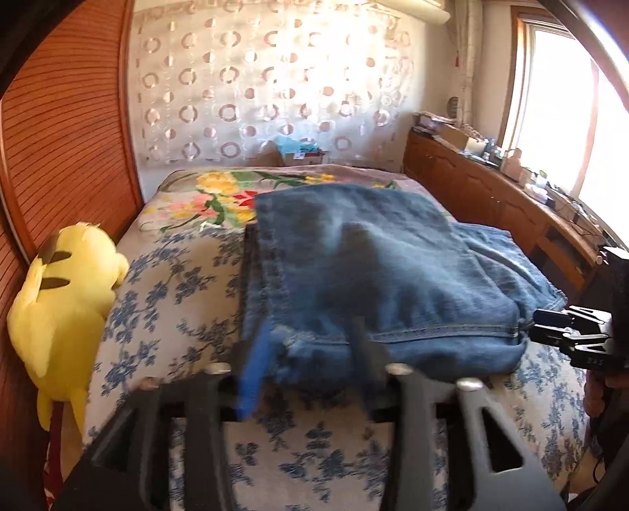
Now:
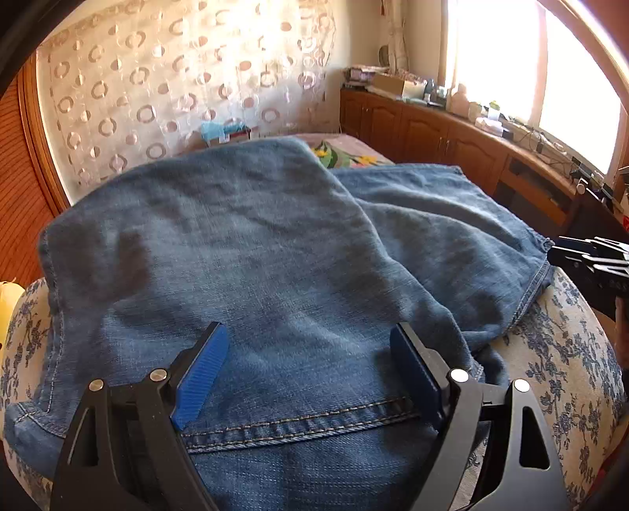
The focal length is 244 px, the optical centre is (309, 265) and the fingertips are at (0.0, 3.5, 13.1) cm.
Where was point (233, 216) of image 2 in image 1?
[407, 232]
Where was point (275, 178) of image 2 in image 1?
[424, 217]
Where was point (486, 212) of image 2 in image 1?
[522, 266]
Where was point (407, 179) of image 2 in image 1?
[478, 236]
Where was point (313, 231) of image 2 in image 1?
[446, 249]
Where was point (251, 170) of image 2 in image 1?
[412, 209]
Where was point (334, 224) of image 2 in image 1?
[455, 249]
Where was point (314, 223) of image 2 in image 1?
[446, 246]
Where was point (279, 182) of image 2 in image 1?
[427, 220]
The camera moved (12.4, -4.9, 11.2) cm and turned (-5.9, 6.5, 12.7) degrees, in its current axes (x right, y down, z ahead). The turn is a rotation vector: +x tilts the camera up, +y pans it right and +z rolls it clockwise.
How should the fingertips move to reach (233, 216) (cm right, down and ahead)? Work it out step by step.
Same point in image 1: (407, 232)
Lens distortion: too large to triangulate
Estimated depth ≈ 14.4 cm
Right of the camera ≈ -4.7 cm
Down from the camera ≈ -3.0 cm
Offset = (right, down, depth) - fingertips = (-4.7, -3.0, 14.4) - (0.0, 3.5, 13.1) = (-4.7, -6.5, 1.3) cm
Between the fingers? no
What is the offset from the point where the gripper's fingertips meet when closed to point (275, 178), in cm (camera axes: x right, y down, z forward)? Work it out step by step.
Same point in image 1: (424, 217)
Lens distortion: too large to triangulate
Estimated depth ≈ 16.5 cm
Right of the camera ≈ -2.4 cm
Down from the camera ≈ -6.2 cm
Offset = (right, down, depth) - fingertips = (-2.4, -6.2, 16.5) - (0.0, 3.5, 13.1) = (-2.4, -9.7, 3.4) cm
Between the fingers? no
